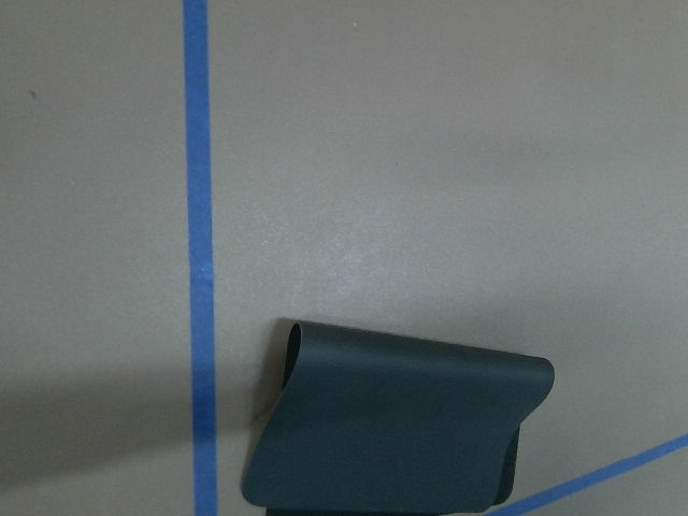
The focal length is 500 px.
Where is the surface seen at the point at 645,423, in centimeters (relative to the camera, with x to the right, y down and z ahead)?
(23.4, 13.0, 38.5)

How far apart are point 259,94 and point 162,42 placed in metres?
0.043

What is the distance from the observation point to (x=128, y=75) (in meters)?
0.190

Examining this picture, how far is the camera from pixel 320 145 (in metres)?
0.233

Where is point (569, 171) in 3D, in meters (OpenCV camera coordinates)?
(0.147, -0.056, 0.324)

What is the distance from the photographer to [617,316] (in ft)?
1.179

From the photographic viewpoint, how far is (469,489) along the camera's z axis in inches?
10.97

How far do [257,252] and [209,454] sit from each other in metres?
0.089

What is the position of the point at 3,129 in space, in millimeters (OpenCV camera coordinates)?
(-118, -44, 171)

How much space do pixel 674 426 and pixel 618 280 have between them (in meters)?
0.153

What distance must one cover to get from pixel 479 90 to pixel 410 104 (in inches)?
2.03

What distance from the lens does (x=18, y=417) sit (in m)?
0.176

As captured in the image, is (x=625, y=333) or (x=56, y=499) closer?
(x=56, y=499)

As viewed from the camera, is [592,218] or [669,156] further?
[669,156]

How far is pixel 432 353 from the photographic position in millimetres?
248

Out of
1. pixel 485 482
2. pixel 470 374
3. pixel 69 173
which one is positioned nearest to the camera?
pixel 69 173

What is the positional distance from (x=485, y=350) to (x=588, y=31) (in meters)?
0.225

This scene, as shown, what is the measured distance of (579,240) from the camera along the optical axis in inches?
13.13

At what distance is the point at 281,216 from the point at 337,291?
0.046 metres

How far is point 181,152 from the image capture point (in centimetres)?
20.1

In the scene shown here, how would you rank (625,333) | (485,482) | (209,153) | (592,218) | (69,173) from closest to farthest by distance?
1. (69,173)
2. (209,153)
3. (485,482)
4. (592,218)
5. (625,333)

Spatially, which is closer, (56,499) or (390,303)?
(56,499)

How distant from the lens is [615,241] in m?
0.354
